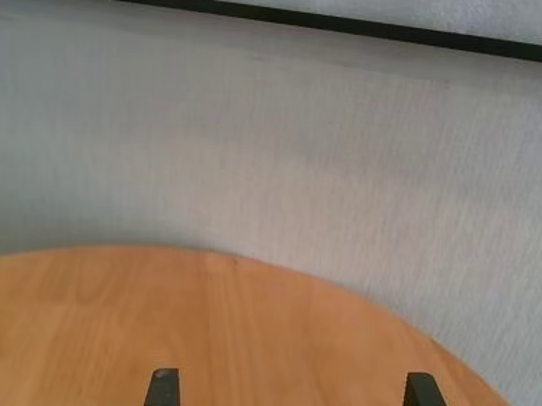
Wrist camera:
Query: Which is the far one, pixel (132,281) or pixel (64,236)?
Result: Pixel (64,236).
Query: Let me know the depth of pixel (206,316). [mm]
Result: Around 480 mm.
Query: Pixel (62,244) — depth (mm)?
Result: Around 674 mm.
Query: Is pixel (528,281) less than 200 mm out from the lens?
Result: No.
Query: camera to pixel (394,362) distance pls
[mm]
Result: Around 447 mm.
